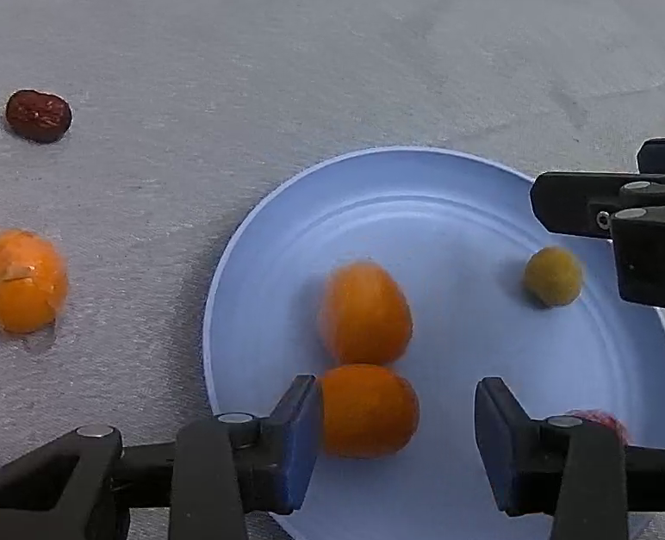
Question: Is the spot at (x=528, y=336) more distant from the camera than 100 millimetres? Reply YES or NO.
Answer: YES

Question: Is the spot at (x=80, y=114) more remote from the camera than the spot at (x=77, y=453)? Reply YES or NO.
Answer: YES

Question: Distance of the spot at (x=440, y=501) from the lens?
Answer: 222 millimetres

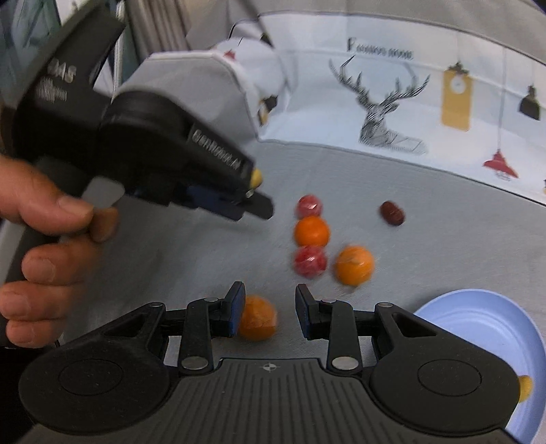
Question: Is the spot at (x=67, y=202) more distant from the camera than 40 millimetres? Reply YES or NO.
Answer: YES

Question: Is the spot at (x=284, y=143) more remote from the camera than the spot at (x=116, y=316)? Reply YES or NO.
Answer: YES

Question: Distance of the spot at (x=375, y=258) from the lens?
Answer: 254 millimetres

